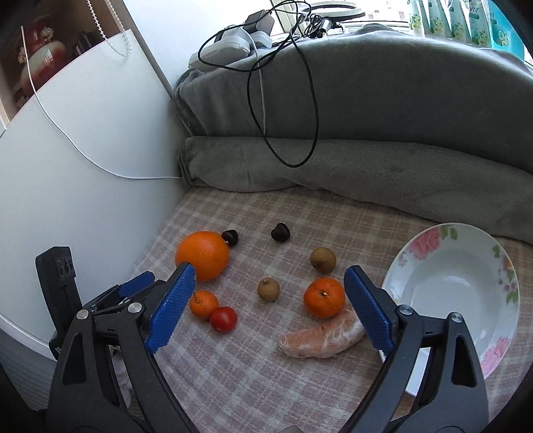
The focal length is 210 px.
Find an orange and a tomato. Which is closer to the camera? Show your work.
Orange: pixel (204, 250), depth ≈ 23.5 cm
Tomato: pixel (223, 319), depth ≈ 19.8 cm
Compare the depths: 19.8 < 23.5
Closer: tomato
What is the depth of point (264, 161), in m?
0.307
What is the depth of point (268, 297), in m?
0.207
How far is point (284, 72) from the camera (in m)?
0.216
